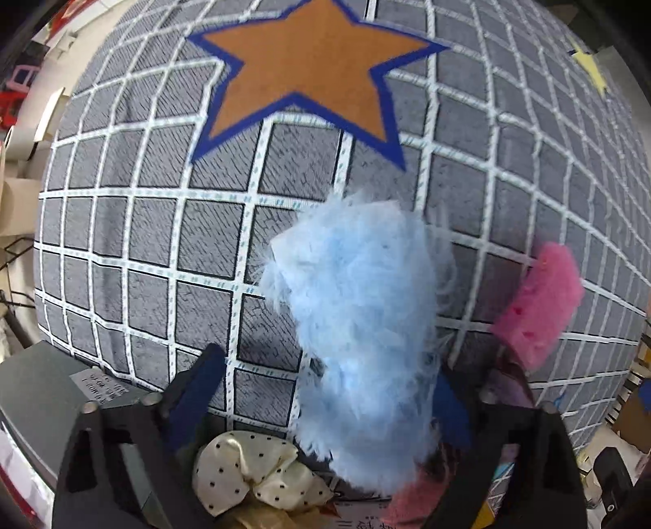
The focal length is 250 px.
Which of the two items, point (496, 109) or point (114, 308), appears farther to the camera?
point (114, 308)

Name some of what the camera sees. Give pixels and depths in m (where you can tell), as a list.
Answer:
- orange star [309,69]: 0.075 m
- fluffy light-blue strip [365,326]: 0.084 m
- cream dotted scrunchie [248,472]
- grey box [36,391]
- grey checked mat [142,228]: 0.089 m

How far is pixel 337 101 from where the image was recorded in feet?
0.255

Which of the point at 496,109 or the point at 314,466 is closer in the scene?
the point at 496,109

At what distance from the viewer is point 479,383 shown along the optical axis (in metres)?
0.096

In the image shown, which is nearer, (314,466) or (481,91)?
(481,91)

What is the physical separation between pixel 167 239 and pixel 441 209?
11.0 cm

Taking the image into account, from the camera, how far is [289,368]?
0.319ft

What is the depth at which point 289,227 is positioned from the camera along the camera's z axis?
0.087 m

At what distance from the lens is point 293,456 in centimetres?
10.2

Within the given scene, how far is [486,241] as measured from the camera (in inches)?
3.32

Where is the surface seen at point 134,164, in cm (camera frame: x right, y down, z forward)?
(-8.6, -5.2, 8.4)

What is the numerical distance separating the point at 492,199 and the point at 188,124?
0.130 m

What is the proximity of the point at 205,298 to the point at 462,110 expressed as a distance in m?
0.133

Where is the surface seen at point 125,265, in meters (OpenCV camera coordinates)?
(-0.092, -0.005, 0.093)

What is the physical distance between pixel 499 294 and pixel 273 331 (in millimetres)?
97

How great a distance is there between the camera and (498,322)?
0.294ft

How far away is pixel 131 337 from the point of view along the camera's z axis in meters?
0.099
